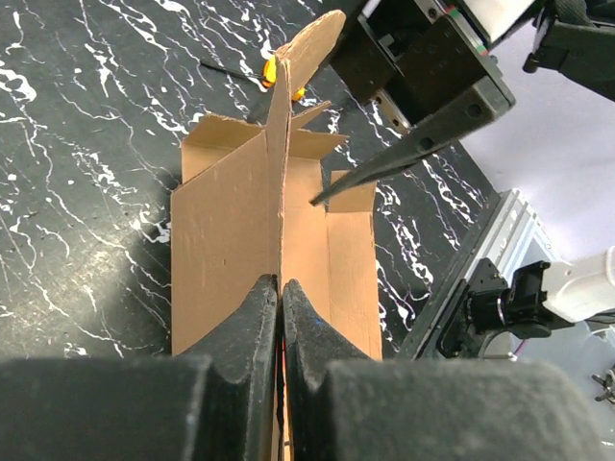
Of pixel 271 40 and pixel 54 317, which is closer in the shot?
pixel 54 317

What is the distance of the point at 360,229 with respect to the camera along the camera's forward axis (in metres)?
0.48

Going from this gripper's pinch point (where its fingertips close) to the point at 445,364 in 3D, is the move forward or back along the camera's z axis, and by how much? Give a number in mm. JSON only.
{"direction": "back", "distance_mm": 115}

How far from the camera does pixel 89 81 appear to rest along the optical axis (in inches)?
16.94

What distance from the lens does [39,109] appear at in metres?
0.40

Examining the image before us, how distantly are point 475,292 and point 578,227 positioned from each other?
0.981ft

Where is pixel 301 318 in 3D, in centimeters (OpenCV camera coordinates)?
(-0.2, 2.1, 10.1)

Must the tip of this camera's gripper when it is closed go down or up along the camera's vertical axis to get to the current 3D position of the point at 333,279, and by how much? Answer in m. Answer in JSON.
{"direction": "down", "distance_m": 0.037}

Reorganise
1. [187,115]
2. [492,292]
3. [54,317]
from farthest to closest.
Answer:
1. [492,292]
2. [187,115]
3. [54,317]

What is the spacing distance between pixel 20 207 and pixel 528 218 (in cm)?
82.5

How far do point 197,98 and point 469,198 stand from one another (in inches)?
19.47

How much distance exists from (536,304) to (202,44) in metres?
0.54

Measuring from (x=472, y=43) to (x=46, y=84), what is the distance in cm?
39.9

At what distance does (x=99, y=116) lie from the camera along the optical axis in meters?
0.43

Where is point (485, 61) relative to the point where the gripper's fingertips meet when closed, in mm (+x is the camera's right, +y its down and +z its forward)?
(102, -106, 69)

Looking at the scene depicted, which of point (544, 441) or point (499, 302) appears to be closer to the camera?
point (544, 441)

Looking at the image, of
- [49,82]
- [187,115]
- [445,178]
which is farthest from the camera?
[445,178]

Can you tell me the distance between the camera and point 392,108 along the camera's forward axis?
29.8 centimetres

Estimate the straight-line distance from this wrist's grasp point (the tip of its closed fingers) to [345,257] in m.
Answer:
0.33

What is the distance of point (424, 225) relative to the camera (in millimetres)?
658

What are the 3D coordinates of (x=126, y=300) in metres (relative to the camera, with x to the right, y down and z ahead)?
(-0.177, 0.068, 0.395)

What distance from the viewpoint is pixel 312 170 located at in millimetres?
475

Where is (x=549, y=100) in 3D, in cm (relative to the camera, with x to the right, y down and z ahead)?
(38.6, -20.8, 68.1)

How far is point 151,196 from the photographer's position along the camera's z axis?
0.43 meters

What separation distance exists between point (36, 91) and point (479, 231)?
672 mm

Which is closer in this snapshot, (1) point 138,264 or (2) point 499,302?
(1) point 138,264

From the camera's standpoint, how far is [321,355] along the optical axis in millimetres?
78
